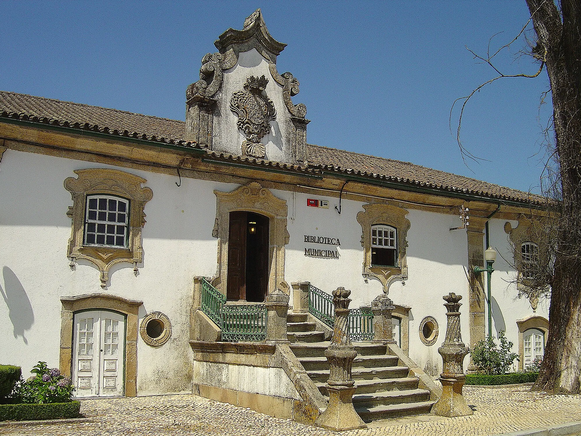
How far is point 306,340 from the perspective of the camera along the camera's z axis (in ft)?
35.1

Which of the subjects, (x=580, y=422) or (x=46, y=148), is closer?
(x=580, y=422)

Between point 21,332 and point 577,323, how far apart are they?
9.92 metres

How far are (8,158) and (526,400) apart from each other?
989 cm

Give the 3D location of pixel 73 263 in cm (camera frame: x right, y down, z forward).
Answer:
(-375, 78, 1036)

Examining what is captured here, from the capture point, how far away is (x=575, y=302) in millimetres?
11436

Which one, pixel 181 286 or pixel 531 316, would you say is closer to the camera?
pixel 181 286

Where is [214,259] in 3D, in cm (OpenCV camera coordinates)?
(-150, 82, 1185)

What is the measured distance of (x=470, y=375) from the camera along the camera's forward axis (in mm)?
13898

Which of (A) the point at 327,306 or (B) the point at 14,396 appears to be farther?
(A) the point at 327,306

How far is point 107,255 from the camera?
1068 cm

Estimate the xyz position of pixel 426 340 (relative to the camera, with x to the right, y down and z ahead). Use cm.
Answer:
(325, 292, 1431)

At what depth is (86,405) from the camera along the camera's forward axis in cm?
970

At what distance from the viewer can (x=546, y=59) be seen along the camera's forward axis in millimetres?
11944

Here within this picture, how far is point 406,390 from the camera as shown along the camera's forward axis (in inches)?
389

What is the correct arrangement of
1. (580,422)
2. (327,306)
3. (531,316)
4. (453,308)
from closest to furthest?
(580,422) → (453,308) → (327,306) → (531,316)

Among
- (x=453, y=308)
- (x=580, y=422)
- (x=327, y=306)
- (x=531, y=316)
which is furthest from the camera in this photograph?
(x=531, y=316)

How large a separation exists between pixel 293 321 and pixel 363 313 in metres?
1.39

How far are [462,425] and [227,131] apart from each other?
285 inches

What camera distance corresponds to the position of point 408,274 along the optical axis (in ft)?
47.0

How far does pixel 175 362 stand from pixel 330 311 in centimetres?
308

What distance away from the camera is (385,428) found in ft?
27.0

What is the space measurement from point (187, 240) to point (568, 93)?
792 centimetres
